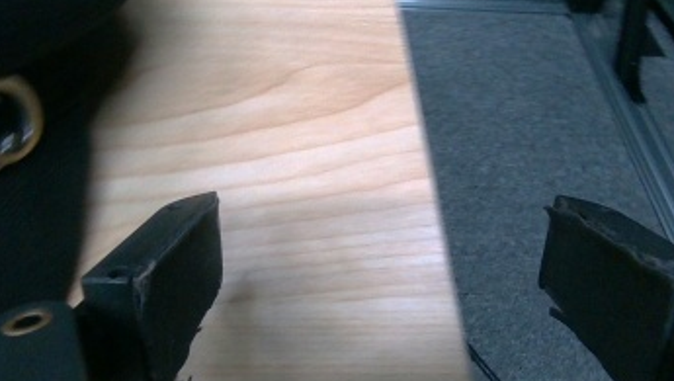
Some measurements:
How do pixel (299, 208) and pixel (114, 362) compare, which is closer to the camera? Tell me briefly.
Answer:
Looks like pixel (114, 362).
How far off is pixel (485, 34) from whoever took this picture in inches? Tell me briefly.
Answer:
Roughly 44.0 inches.
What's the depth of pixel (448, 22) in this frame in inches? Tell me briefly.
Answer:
I'd estimate 44.9 inches.
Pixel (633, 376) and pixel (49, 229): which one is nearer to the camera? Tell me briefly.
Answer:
Should be pixel (633, 376).
